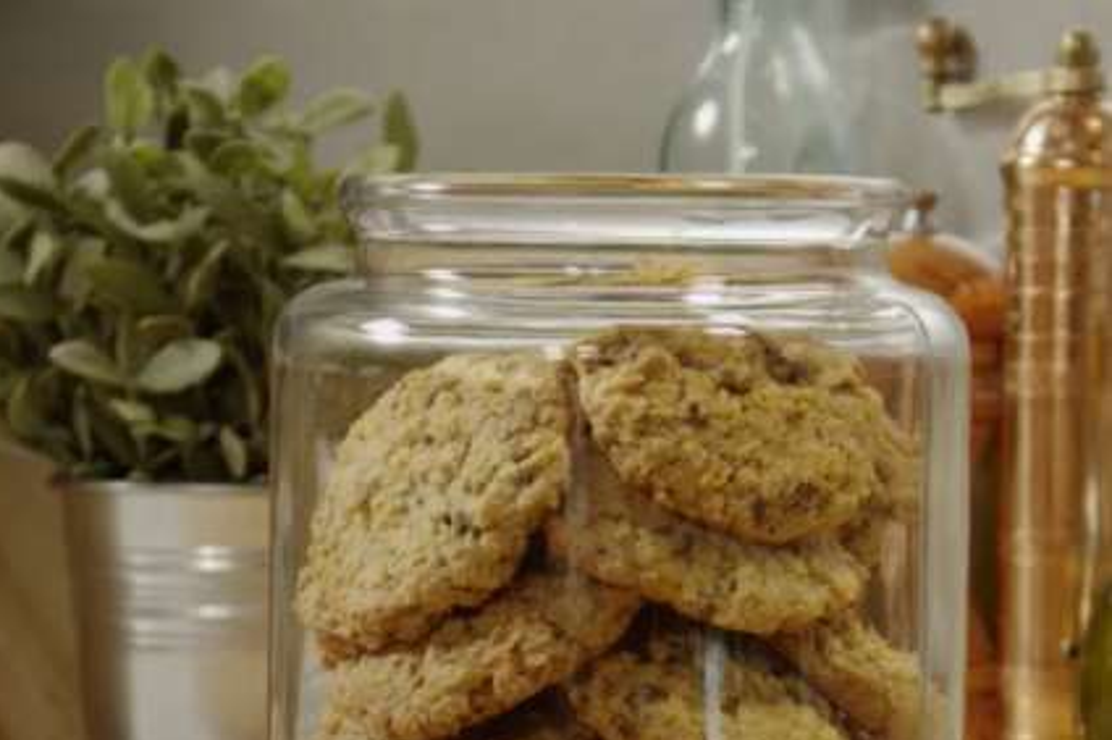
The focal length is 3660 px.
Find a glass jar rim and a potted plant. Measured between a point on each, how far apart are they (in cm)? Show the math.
Glass jar rim: at (628, 187), depth ≈ 86.5 cm
Potted plant: at (156, 381), depth ≈ 120.5 cm
Difference across the image ≈ 14.4 cm
Depth difference = 120.5 - 86.5 = 34.0 cm
Straight-line distance = sqrt(difference across the image^2 + depth difference^2) = sqrt(14.4^2 + 34.0^2) = 36.9 cm
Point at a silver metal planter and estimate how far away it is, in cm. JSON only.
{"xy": [171, 633], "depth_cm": 123.0}
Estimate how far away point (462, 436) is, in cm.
84.4
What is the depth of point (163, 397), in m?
1.227
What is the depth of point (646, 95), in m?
1.337
